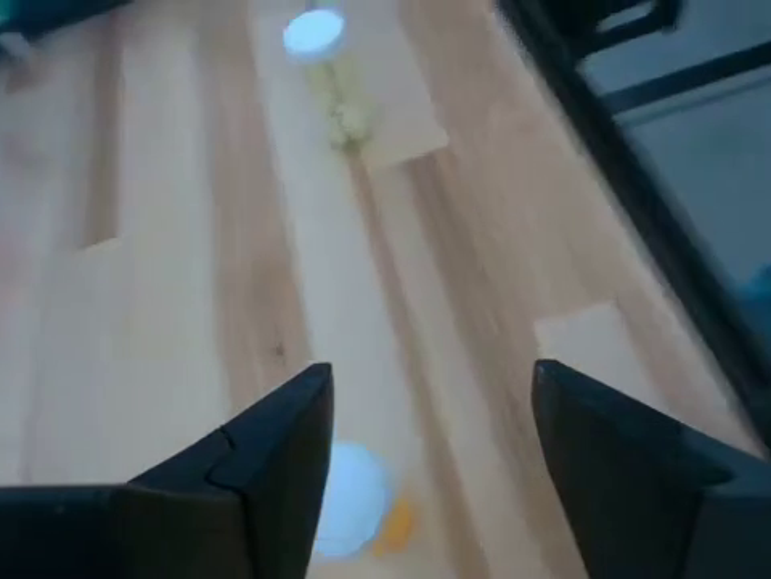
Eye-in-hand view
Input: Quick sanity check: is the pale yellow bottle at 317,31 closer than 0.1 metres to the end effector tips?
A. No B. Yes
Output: A.
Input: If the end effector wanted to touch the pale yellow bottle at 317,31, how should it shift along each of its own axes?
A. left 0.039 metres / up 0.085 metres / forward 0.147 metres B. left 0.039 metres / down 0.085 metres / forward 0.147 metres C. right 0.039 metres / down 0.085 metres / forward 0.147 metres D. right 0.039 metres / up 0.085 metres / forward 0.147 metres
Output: A.
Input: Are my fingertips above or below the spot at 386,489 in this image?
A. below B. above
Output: B.
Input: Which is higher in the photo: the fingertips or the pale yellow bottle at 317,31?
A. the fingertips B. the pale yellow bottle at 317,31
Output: B.
